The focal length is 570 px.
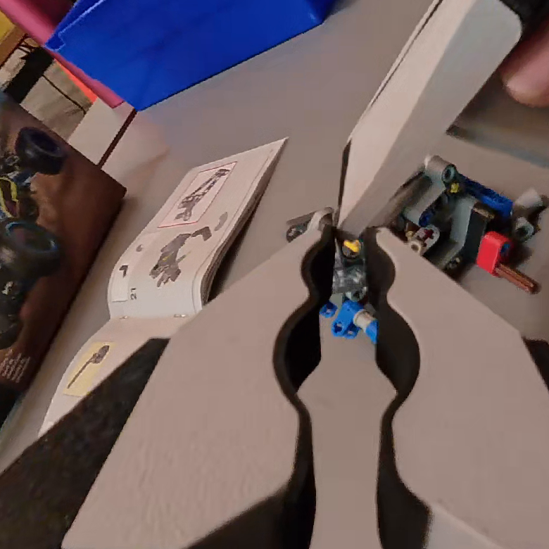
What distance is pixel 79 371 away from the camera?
1.183 ft

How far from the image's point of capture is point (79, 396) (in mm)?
345

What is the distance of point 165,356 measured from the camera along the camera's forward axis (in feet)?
0.313

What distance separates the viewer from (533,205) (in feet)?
0.664

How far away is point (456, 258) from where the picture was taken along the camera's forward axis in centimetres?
21.2

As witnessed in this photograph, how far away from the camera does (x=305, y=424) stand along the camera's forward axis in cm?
8.0

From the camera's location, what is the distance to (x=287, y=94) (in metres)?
0.418

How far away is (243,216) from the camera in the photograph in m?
0.344
